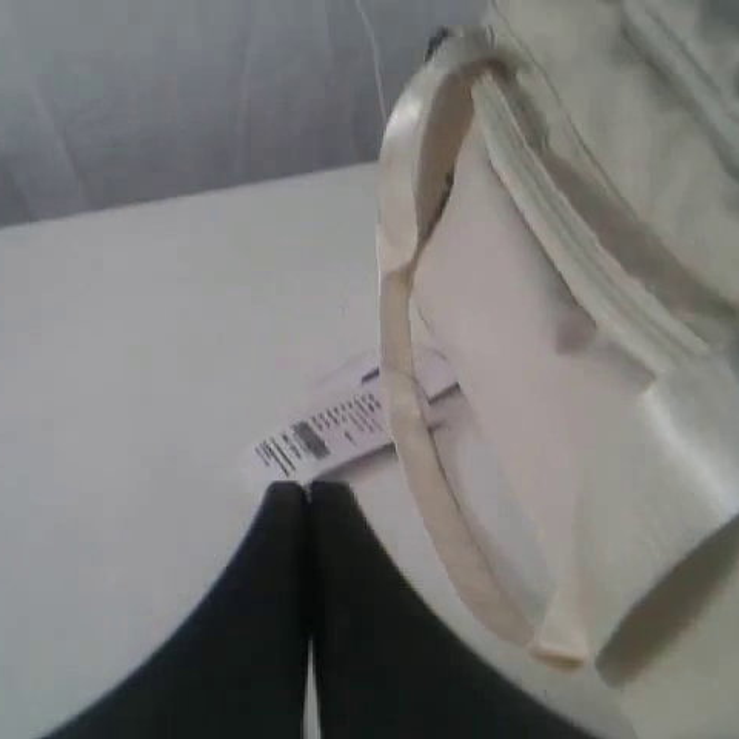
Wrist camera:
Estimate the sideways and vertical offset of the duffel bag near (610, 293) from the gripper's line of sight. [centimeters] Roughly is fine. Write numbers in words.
nine centimetres right, then one centimetre up
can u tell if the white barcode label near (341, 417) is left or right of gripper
right
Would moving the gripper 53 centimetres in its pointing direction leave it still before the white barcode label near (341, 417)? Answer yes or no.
no
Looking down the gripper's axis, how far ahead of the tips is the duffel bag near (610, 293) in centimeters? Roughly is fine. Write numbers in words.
eleven centimetres
